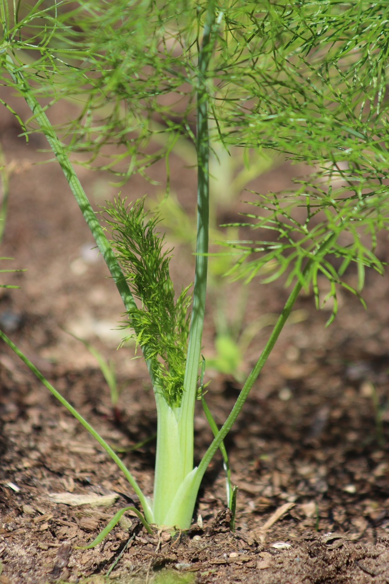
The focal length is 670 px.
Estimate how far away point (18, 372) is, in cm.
46.4
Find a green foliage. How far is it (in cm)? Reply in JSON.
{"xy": [152, 295], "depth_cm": 32.2}
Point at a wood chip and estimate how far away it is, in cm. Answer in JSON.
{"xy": [84, 499], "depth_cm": 35.0}
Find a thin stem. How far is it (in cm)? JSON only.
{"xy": [79, 197], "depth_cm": 30.8}
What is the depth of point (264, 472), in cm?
40.5
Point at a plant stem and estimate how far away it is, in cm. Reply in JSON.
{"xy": [260, 361], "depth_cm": 30.1}
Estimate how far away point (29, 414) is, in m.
0.421
